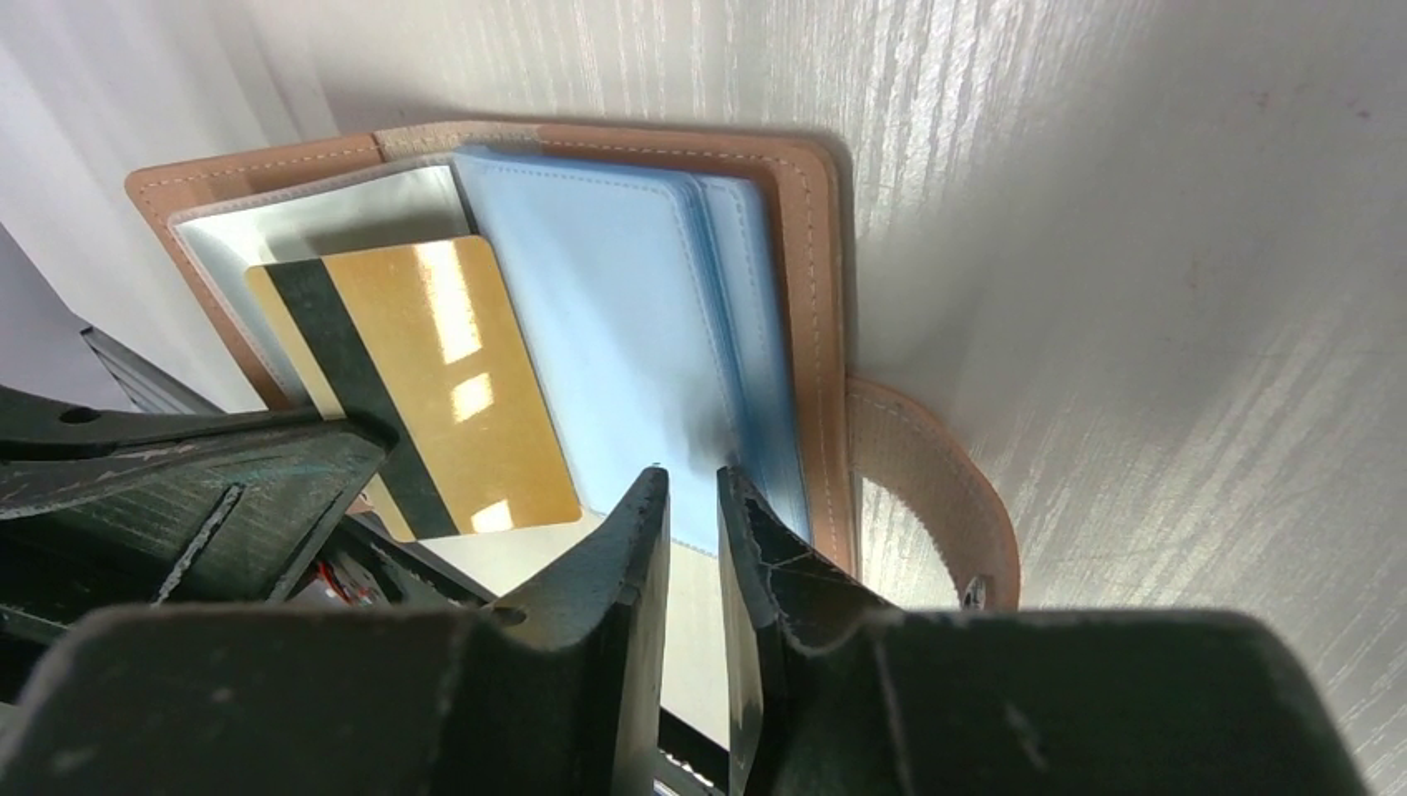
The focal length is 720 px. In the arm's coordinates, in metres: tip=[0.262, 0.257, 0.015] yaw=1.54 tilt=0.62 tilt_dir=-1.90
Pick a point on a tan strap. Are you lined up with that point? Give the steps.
Tan strap: pixel (906, 451)
Spot straight below the gripper: (701, 470)
Offset right in the picture ~ 0.039 m
Offset up in the picture ~ 0.024 m
Picture right, in the arm's axes = (cos(yaw), sin(yaw)) = (cos(1.54), sin(1.54)) = (0.031, 1.000)
Picture up, in the arm's axes = (-sin(yaw), cos(yaw)) = (-1.000, 0.031)
Move = offset right * picture right + offset up * picture up = 0.039 * (0.031, 1.000) + 0.024 * (-1.000, 0.031) = (-0.023, 0.040) m
Goal = tip + move = (0.262, 0.257) + (-0.023, 0.040) = (0.239, 0.297) m
Distance to move = sqrt((-0.023)**2 + 0.040**2) = 0.046 m
Lined up (within 0.02 m)? 0.046 >= 0.02, so no
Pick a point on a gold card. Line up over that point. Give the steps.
Gold card: pixel (394, 322)
Spot straight below the gripper: (701, 470)
Offset right in the picture ~ -0.067 m
Offset up in the picture ~ 0.022 m
Picture right, in the arm's axes = (cos(yaw), sin(yaw)) = (cos(1.54), sin(1.54)) = (0.031, 1.000)
Picture up, in the arm's axes = (-sin(yaw), cos(yaw)) = (-1.000, 0.031)
Move = offset right * picture right + offset up * picture up = -0.067 * (0.031, 1.000) + 0.022 * (-1.000, 0.031) = (-0.024, -0.066) m
Goal = tip + move = (0.262, 0.257) + (-0.024, -0.066) = (0.238, 0.191) m
Distance to move = sqrt((-0.024)**2 + (-0.066)**2) = 0.070 m
Lined up already (within 0.02 m)? 0.070 >= 0.02, so no
